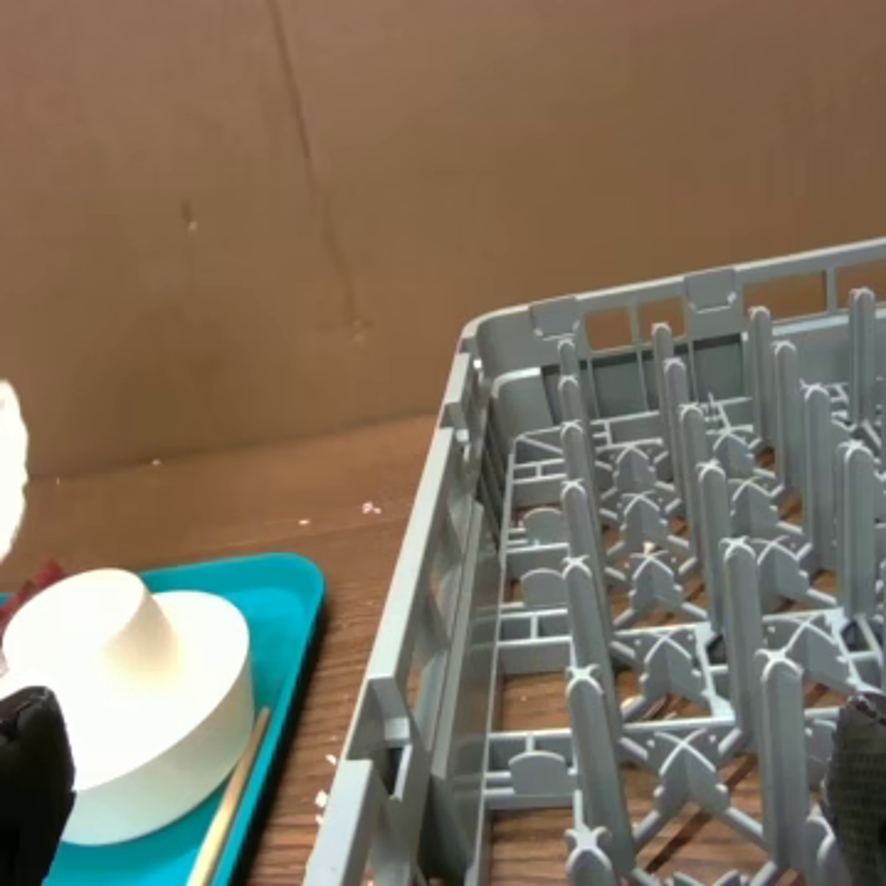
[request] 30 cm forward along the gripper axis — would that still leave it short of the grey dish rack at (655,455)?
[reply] yes
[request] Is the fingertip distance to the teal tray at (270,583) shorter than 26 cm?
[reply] no
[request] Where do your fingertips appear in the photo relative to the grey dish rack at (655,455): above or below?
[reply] below
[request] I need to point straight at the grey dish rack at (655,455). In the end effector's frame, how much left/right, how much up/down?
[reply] 12.2 cm to the right and 13.6 cm down
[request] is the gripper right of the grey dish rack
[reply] no
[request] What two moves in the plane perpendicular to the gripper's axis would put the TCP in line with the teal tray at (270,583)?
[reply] 10.5 cm to the left and 19.8 cm down
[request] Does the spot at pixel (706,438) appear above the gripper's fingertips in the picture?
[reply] yes
